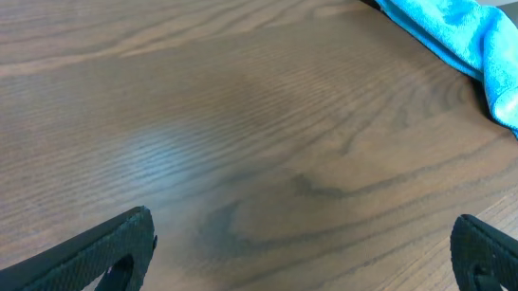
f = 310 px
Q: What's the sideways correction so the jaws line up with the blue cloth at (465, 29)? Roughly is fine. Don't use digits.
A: Right by one hundred ninety-six millimetres.
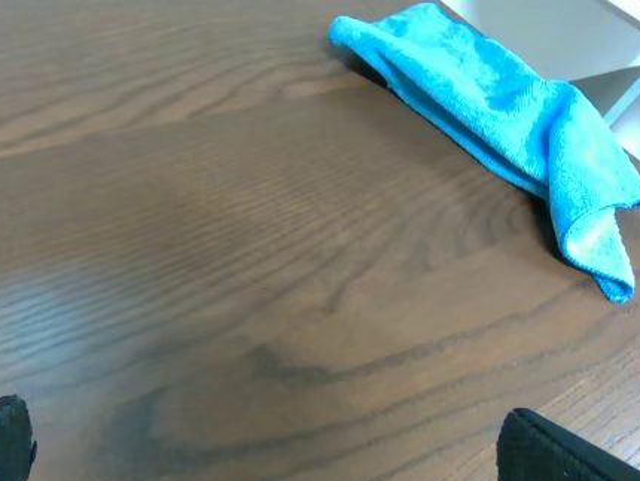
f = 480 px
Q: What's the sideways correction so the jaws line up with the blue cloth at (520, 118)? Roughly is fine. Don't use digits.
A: Right by one hundred ninety-six millimetres.
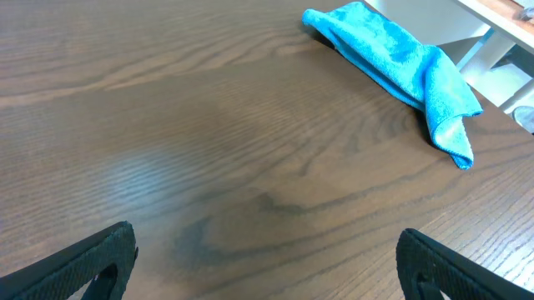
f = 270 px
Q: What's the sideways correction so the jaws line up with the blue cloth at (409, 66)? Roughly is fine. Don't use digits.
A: Right by one hundred ninety-six millimetres.
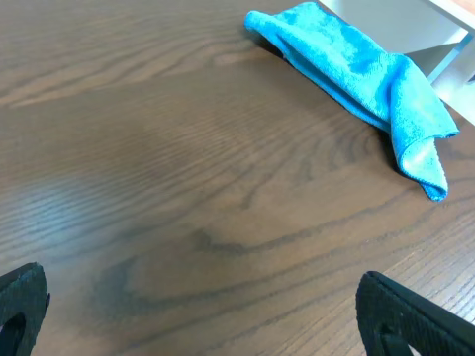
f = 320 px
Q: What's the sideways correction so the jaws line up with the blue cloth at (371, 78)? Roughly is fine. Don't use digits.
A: Right by one hundred ninety-six millimetres.
